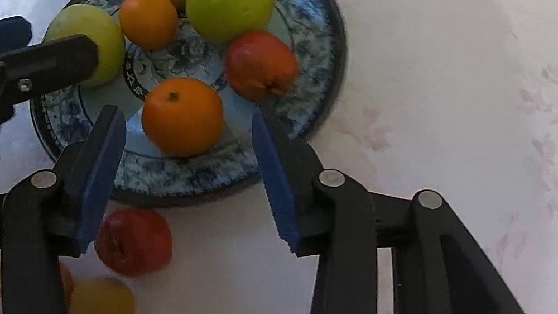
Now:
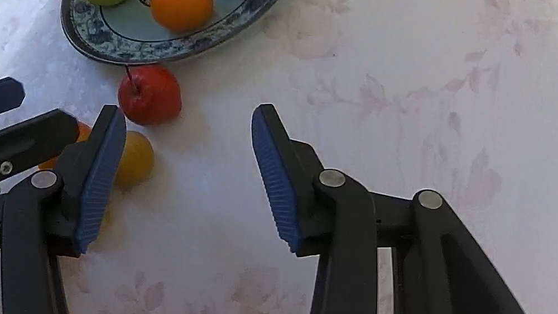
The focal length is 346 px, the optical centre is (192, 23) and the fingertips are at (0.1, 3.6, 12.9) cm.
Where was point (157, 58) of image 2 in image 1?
[145, 189]
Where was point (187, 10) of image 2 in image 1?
[188, 132]
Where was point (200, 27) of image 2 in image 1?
[203, 150]
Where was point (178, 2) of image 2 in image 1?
[177, 122]
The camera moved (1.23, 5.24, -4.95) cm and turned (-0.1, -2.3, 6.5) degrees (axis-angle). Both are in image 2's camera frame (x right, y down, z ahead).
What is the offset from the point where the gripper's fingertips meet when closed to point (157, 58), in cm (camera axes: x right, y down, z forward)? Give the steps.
In image 1: (145, 189)
Lens distortion: too large to triangulate
Estimated depth ≈ 18.5 cm
Right of the camera = (x − centre x) × depth ÷ focal length = (157 − 192) × 18.5 ÷ 346 = -1.9 cm
Down from the camera = (y − centre y) × depth ÷ focal length = (58 − 23) × 18.5 ÷ 346 = 1.9 cm
Offset = (right, down, depth) − fingertips = (-1.9, 1.9, 18.5) − (0.1, 3.6, 12.9) = (-2.0, -1.7, 5.6) cm
Between the fingers? no
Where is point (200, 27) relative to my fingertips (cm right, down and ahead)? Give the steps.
In image 1: (203, 150)
Lens distortion: small
Without the rotation = (203, 150) rotated by (0.1, 2.3, -6.5) degrees = (231, 147)
Parallax in y = 147 − 27 = 120 px
Pixels from centre = 147 − 23 = 124 px
Depth = (focal length × move down − pixels from centre × move ahead) ÷ parallax = (346 × 5.24 − 124 × (-4.95)) ÷ 120 = (1813.04 − (-613.8)) ÷ 120 = 2426.84 ÷ 120 = 20.2 cm
Right of the camera = (x − centre x) × depth ÷ focal length = (200 − 192) × 20.2 ÷ 346 = 0.5 cm
Down from the camera = (y − centre y) × depth ÷ focal length = (27 − 23) × 20.2 ÷ 346 = 0.2 cm
Offset = (right, down, depth) − fingertips = (0.5, 0.2, 20.2) − (0.1, 3.6, 12.9) = (0.4, -3.4, 7.3) cm
Between the fingers? no
